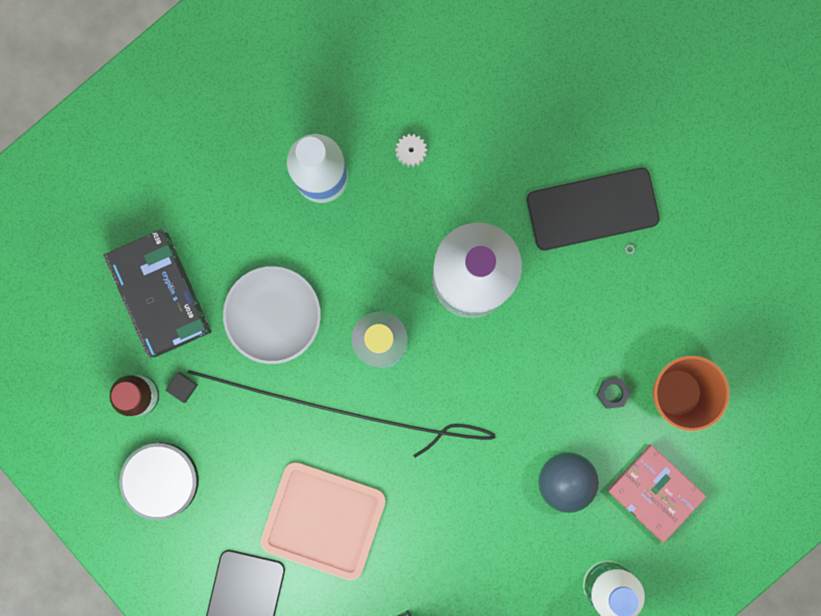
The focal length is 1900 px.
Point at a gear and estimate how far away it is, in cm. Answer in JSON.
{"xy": [409, 145], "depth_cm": 212.8}
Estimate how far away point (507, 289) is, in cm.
189.7
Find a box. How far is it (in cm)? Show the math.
Pixel: (157, 293)
Edges: (134, 240), (180, 345)
Size in the image = √((180 - 134)² + (345 - 240)²) = 115 px
Physical size ≈ 12.6 cm
Distance from the camera = focal length · physical size / size in the image = 1900 · 12.6 / 115 = 208.2 cm
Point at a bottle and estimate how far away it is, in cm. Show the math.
Pixel: (134, 395)
Edges: (134, 375), (134, 415)
Size in the image = 415 - 375 = 40 px
Physical size ≈ 4.3 cm
Distance from the camera = focal length · physical size / size in the image = 1900 · 4.3 / 40 = 204.2 cm
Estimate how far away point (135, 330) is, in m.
2.078
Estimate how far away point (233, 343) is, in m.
2.117
